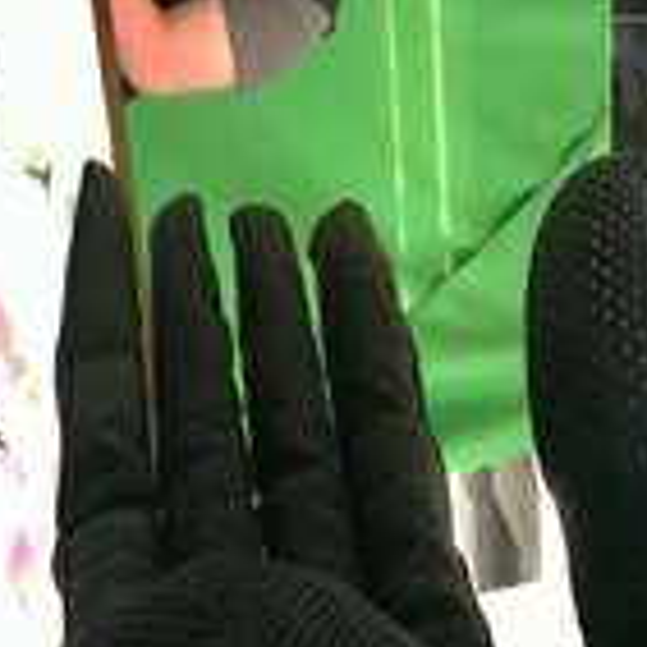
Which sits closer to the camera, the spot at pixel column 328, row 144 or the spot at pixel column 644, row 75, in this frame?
The spot at pixel column 328, row 144
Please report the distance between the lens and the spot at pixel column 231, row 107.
4.7 feet
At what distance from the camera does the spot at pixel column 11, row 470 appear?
0.9 feet
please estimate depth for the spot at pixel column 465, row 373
5.2 feet
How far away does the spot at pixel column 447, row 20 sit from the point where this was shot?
4.6 feet
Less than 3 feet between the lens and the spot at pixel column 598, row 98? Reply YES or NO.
NO
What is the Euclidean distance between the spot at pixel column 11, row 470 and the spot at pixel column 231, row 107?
4.0 feet
